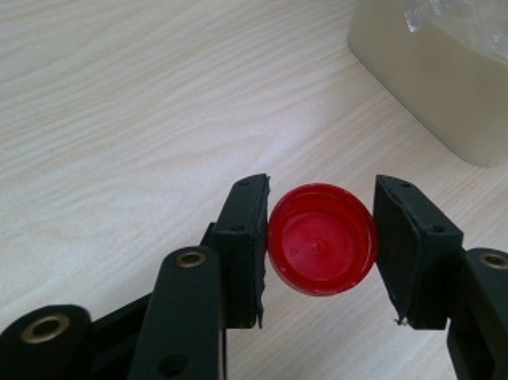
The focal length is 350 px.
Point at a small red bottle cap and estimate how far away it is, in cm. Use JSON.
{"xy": [321, 225], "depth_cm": 9.8}
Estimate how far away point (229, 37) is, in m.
0.236
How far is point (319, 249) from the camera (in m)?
0.095
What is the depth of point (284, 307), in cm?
15.7
